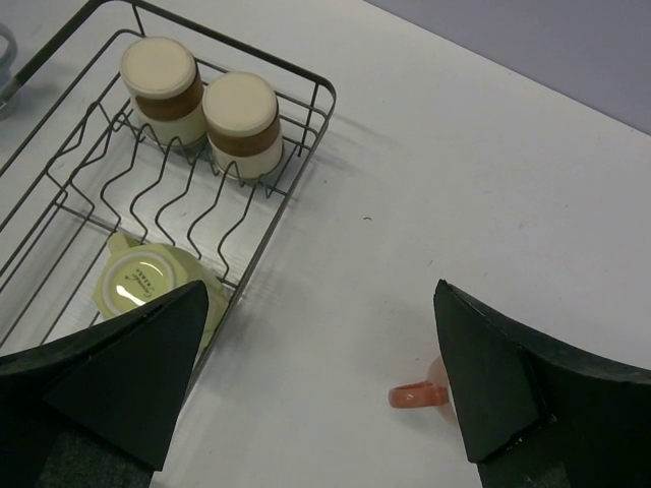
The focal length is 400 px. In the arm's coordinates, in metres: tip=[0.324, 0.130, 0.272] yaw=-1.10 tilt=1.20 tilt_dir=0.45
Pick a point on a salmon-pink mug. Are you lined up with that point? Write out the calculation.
Salmon-pink mug: pixel (430, 391)
Where the gripper would land, going straight down: (314, 344)
Gap right in the image: about 0.092 m
Gap up in the image: about -0.041 m
Image right, in the arm's axes = (cos(yaw), sin(yaw)) = (cos(-1.10), sin(-1.10)) = (0.454, -0.891)
Image up, in the arm's axes = (-sin(yaw), cos(yaw)) = (0.891, 0.454)
Move = gap right * image right + gap up * image up = 0.092 * (0.454, -0.891) + (-0.041) * (0.891, 0.454) = (0.005, -0.101) m
Goal = tip + move = (0.324, 0.130) + (0.005, -0.101) = (0.329, 0.029) m
Length of the move = sqrt(0.005^2 + (-0.101)^2) = 0.101 m
Lined up (within 0.02 m)? 0.101 >= 0.02, so no
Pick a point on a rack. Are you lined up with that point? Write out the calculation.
Rack: pixel (109, 180)
Where the gripper would land, going straight down: (314, 344)
Gap right in the image: about -0.210 m
Gap up in the image: about 0.155 m
Image right, in the arm's axes = (cos(yaw), sin(yaw)) = (cos(-1.10), sin(-1.10)) = (0.454, -0.891)
Image up, in the arm's axes = (-sin(yaw), cos(yaw)) = (0.891, 0.454)
Move = gap right * image right + gap up * image up = -0.210 * (0.454, -0.891) + 0.155 * (0.891, 0.454) = (0.043, 0.257) m
Goal = tip + move = (0.324, 0.130) + (0.043, 0.257) = (0.367, 0.387) m
Length of the move = sqrt(0.043^2 + 0.257^2) = 0.261 m
Lined up (within 0.02 m)? 0.261 >= 0.02, so no
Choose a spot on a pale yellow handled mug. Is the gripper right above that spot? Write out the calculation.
Pale yellow handled mug: pixel (140, 271)
Where the gripper would land, going straight down: (314, 344)
Gap right in the image: about -0.120 m
Gap up in the image: about 0.037 m
Image right, in the arm's axes = (cos(yaw), sin(yaw)) = (cos(-1.10), sin(-1.10)) = (0.454, -0.891)
Image up, in the arm's axes = (-sin(yaw), cos(yaw)) = (0.891, 0.454)
Move = gap right * image right + gap up * image up = -0.120 * (0.454, -0.891) + 0.037 * (0.891, 0.454) = (-0.022, 0.124) m
Goal = tip + move = (0.324, 0.130) + (-0.022, 0.124) = (0.302, 0.254) m
Length of the move = sqrt((-0.022)^2 + 0.124^2) = 0.126 m
Lined up (within 0.02 m)? 0.126 >= 0.02, so no
